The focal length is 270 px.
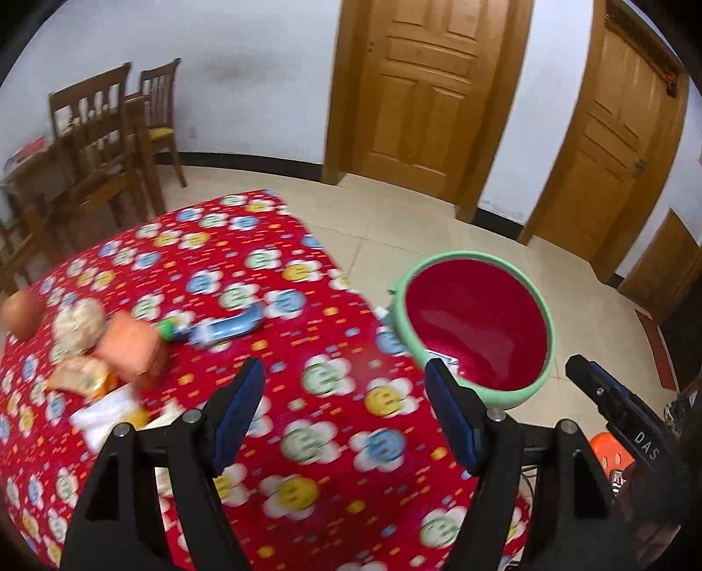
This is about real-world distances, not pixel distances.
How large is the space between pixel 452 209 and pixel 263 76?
1483mm

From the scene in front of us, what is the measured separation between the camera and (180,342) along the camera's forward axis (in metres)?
0.211

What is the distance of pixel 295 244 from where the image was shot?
321 mm

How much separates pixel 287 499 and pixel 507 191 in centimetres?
167.9

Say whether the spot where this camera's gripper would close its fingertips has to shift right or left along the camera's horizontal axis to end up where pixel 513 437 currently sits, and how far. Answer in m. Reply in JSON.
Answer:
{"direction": "right", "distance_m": 0.048}

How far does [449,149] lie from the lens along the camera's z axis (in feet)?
4.745

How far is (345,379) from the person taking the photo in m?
0.211

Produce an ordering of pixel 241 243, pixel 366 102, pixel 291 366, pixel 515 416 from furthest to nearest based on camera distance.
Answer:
pixel 366 102
pixel 515 416
pixel 241 243
pixel 291 366

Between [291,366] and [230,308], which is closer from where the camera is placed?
[291,366]

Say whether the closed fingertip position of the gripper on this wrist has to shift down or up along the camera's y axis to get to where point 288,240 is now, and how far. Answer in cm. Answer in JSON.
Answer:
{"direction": "up", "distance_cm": 9.6}

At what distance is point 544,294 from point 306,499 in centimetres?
151.1

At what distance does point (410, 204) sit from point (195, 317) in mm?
1564

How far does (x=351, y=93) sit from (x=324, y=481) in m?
1.710

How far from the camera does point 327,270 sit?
0.965 ft

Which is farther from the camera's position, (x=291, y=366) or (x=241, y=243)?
(x=241, y=243)

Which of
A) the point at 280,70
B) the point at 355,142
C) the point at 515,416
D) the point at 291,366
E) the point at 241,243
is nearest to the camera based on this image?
the point at 291,366

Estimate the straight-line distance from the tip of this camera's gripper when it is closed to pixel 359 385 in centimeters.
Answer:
8.9

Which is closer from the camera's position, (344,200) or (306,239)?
(306,239)

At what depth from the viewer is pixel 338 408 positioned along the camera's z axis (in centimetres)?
19.3

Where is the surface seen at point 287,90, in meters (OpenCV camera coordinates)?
(-0.357, -1.183, 1.251)

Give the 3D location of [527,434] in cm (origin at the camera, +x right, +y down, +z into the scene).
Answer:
(5.8, 4.7, 6.4)

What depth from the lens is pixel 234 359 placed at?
0.210m

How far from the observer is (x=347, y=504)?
0.142 metres

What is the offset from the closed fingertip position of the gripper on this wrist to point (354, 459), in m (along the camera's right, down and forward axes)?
(0.005, 0.086, 0.036)

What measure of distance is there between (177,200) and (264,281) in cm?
159.7

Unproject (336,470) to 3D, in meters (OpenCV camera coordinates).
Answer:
(-0.008, 0.126, 0.160)

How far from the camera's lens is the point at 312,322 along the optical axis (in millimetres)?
245
